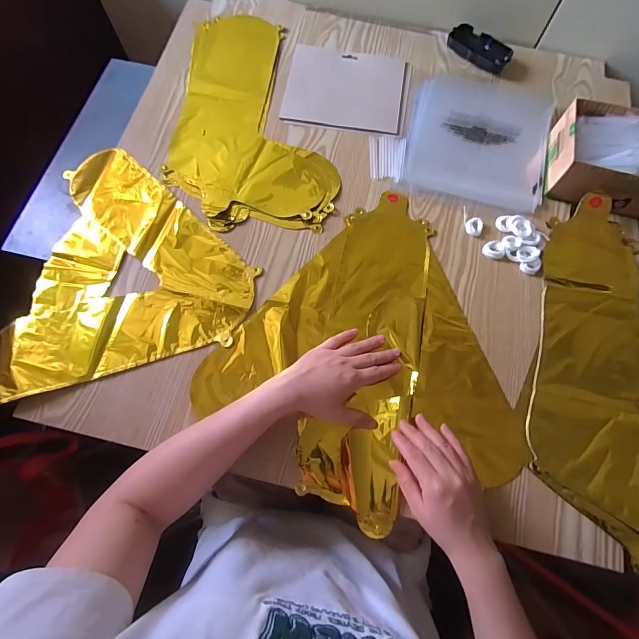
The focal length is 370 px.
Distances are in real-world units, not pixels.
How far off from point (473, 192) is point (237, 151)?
37.3 centimetres

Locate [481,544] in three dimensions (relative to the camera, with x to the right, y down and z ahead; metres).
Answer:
(0.162, 0.226, 0.371)

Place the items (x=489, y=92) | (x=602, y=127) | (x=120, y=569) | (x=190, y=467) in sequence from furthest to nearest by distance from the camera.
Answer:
(x=489, y=92) → (x=602, y=127) → (x=190, y=467) → (x=120, y=569)

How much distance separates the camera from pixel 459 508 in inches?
14.60

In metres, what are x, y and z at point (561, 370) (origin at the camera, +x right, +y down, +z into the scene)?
(0.312, 0.066, 0.478)

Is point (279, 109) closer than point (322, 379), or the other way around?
point (322, 379)

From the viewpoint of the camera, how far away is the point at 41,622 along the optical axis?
0.233 meters

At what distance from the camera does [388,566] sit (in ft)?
1.584

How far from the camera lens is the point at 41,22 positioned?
964 millimetres

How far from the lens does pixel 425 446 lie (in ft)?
1.319

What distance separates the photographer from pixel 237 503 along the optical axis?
22.39 inches

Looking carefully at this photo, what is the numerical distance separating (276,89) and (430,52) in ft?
0.954

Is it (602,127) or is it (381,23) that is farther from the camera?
(381,23)

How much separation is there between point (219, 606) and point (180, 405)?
9.16 inches

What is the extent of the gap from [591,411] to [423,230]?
1.043 feet

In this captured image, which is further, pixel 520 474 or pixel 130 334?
pixel 130 334

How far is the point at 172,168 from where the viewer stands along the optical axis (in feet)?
1.882

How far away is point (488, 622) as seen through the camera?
0.353 meters

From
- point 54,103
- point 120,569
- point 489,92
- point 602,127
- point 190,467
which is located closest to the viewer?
point 120,569

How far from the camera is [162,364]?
1.566 ft

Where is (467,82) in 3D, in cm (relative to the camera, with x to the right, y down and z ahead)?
(26.0, -41.5, 64.8)

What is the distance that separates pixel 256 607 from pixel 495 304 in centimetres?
44.1

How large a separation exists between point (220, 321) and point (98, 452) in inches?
25.30
